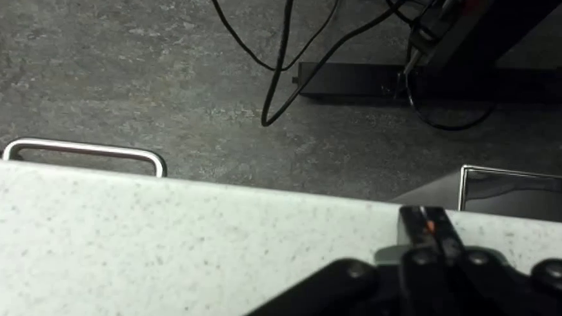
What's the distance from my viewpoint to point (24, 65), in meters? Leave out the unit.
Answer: 1.227
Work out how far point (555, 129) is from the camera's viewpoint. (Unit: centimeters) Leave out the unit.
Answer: 104.3
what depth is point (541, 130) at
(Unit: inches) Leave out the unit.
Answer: 41.2
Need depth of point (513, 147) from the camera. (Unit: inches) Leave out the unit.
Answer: 41.3
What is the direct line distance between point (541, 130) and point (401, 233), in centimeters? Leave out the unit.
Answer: 105.8
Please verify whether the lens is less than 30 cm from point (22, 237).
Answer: Yes.
